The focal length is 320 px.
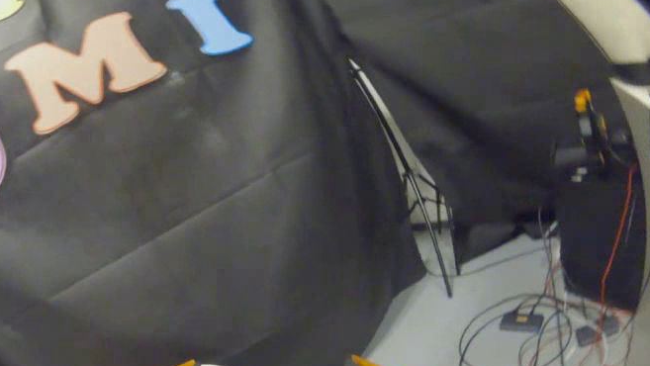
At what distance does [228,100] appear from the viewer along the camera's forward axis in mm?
784

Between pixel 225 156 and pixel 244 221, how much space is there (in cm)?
18.5

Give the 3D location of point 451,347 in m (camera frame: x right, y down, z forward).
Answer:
(0.336, 0.441, 0.664)

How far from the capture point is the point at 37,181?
53.4cm

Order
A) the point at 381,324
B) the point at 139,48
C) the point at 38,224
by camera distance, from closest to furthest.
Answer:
the point at 38,224 < the point at 139,48 < the point at 381,324

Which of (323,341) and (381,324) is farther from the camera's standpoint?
(381,324)

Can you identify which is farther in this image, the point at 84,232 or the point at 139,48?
the point at 139,48

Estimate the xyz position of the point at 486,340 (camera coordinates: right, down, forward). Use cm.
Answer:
(40.5, 39.6, 61.7)

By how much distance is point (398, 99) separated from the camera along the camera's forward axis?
0.979 m

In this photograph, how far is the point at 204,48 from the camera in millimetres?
770

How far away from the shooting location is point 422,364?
0.653 meters

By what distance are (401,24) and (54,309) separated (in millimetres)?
1266

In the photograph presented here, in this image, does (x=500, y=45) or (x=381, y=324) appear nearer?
(x=500, y=45)

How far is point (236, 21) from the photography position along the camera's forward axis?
83.5 cm

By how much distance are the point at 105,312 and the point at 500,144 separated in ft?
3.762

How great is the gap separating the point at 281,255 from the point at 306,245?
0.073 meters

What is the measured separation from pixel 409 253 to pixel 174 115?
87.0 cm

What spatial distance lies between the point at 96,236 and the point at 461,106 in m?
1.012

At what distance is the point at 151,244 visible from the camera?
25.40 inches

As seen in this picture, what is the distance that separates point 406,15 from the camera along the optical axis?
81.8cm

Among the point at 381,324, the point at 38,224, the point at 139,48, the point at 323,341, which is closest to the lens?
the point at 38,224

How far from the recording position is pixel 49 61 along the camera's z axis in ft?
1.817

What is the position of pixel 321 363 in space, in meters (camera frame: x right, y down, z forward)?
(0.007, 0.595, 0.807)
